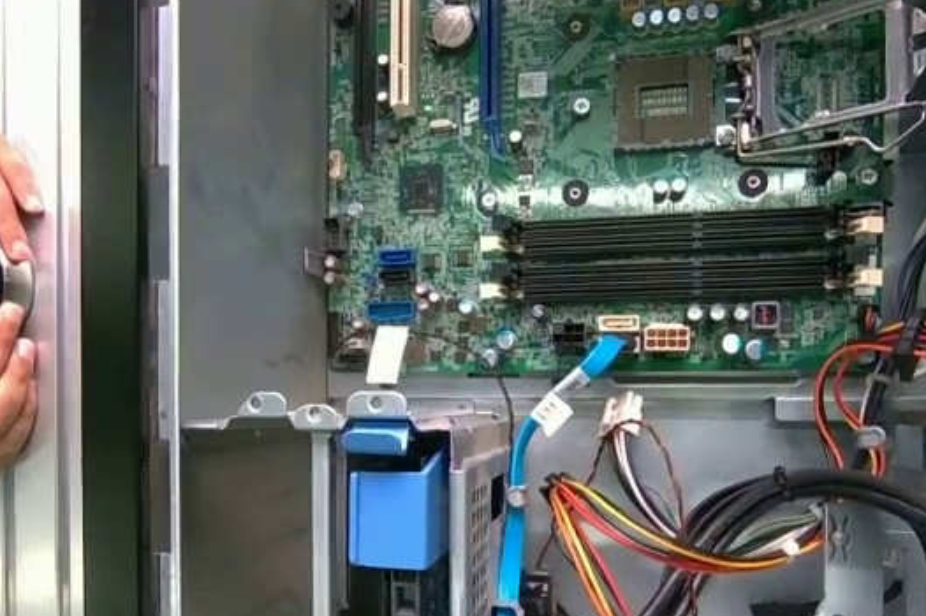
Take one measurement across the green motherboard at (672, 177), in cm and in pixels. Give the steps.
Actual span ≈ 24.6 cm
Edges: (330, 177), (884, 177)
Span in the image = 884 - 330 = 554 px
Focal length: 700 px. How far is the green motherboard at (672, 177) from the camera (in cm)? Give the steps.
Depth = focal length * actual span / span in the image = 700 * 24.6 / 554 = 31.1 cm
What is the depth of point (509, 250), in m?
0.31
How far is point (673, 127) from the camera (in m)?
0.31
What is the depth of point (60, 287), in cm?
40.9
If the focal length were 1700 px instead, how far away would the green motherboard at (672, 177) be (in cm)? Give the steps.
Depth = focal length * actual span / span in the image = 1700 * 24.6 / 554 = 75.5 cm
